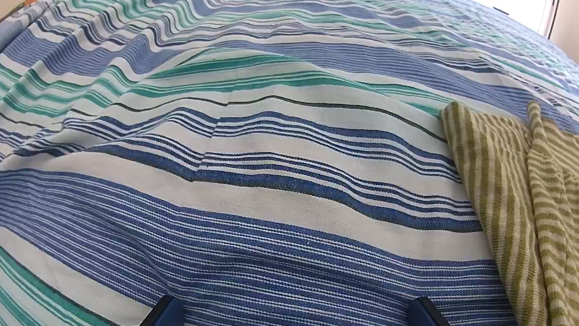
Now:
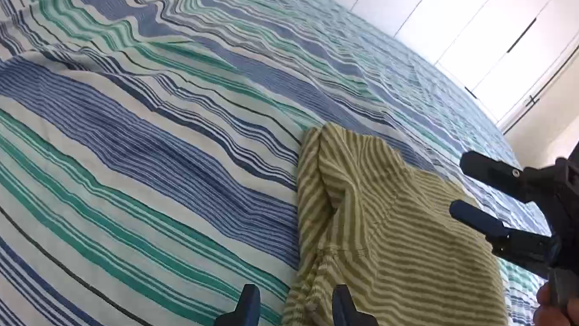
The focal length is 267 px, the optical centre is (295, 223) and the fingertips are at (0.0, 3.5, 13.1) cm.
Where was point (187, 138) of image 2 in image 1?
[273, 214]
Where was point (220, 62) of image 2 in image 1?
[261, 56]
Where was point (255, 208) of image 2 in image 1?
[431, 293]
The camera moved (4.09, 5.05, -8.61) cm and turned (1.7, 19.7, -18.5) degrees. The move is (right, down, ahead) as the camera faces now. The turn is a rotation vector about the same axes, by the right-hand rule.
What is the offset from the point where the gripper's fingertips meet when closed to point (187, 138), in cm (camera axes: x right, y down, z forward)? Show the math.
In image 1: (273, 214)
Lens distortion: too large to triangulate
Estimated depth: about 18.5 cm
Right of the camera: about -8.3 cm
Down from the camera: about -6.4 cm
From the fingertips = (right, down, depth) - fingertips = (-8.3, -6.4, 18.5) - (0.0, 3.5, 13.1) = (-8.3, -9.9, 5.4) cm
Would closing now pinch that exact spot? no
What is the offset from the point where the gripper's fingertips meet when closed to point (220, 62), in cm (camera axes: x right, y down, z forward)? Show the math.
In image 1: (261, 56)
Lens distortion: too large to triangulate
Estimated depth: about 23.8 cm
Right of the camera: about -8.0 cm
Down from the camera: about -17.0 cm
From the fingertips = (right, down, depth) - fingertips = (-8.0, -17.0, 23.8) - (0.0, 3.5, 13.1) = (-8.0, -20.5, 10.7) cm
Would closing now pinch that exact spot? no
